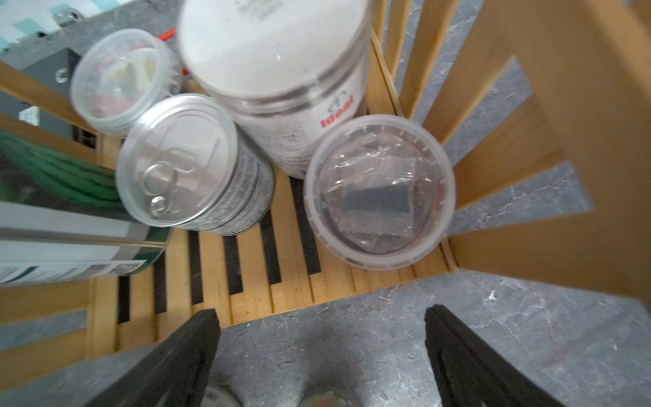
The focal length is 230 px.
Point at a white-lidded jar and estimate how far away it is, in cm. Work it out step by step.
Location: (127, 72)
Endpoints: (80, 114), (166, 44)
Size in pixels = sqrt((166 - 80)^2 + (114 - 44)^2) = 111 px
Physical size: about 7.0 cm
Distance = focal length * physical size / size in pixels = 230 * 7.0 / 111 = 14.5 cm
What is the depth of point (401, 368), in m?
0.163
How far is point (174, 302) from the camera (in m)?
0.177
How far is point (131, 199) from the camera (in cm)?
13.0
